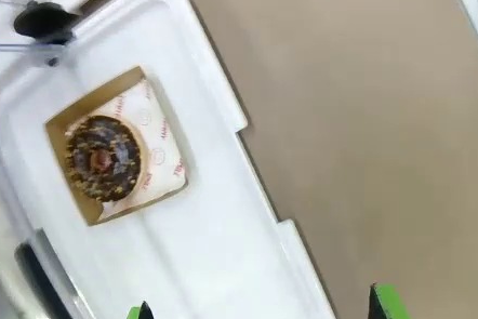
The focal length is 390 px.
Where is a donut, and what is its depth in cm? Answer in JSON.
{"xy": [102, 150], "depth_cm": 40.1}
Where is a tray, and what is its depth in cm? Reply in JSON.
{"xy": [224, 275], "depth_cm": 42.9}
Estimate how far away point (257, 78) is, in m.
0.37
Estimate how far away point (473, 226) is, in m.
0.35
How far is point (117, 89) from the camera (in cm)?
39.4
